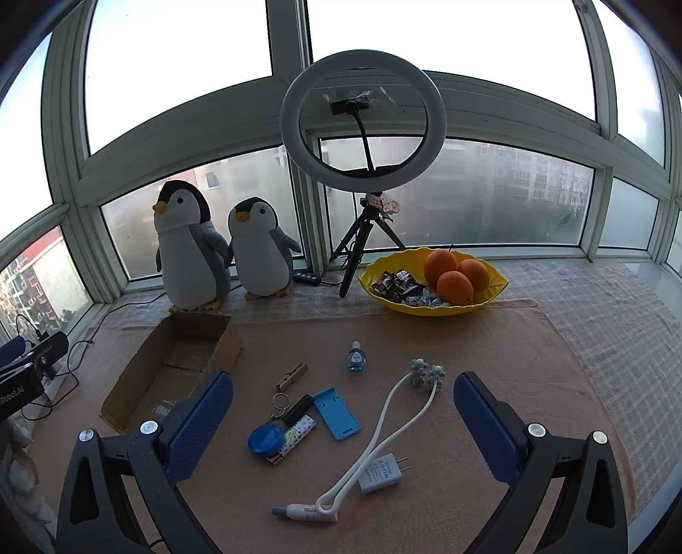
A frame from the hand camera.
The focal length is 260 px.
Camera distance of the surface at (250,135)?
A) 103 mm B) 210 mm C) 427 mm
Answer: C
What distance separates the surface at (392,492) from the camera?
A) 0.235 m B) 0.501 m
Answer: A
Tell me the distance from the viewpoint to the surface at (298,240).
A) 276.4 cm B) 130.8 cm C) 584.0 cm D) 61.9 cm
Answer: D
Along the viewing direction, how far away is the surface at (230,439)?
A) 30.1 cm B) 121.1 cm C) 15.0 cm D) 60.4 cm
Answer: A
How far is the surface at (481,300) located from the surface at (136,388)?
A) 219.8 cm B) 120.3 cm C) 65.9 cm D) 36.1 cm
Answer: C
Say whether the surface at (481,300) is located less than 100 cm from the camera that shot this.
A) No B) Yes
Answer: B
